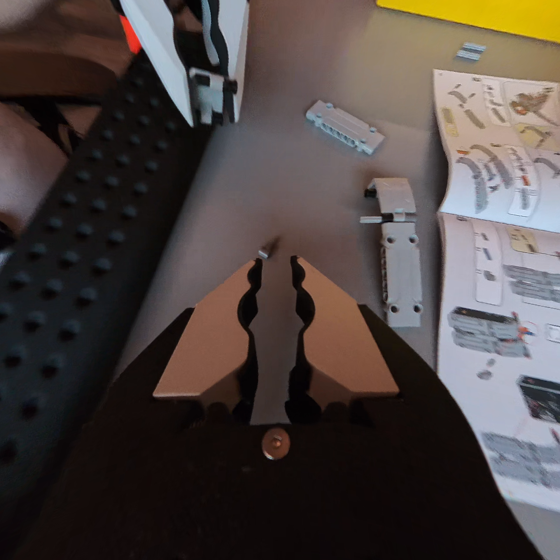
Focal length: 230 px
Between the surface at (430,212) and the surface at (481,477), the lens is nearest to the surface at (481,477).
The surface at (338,465) and the surface at (352,405) are 1.8 cm apart.
The distance of the surface at (294,345) from the surface at (430,212) is about 15.8 cm.
The surface at (475,49) appears at a camera distance of 25.8 cm.
Looking through the camera, the surface at (352,405) is about 6.3 cm away.
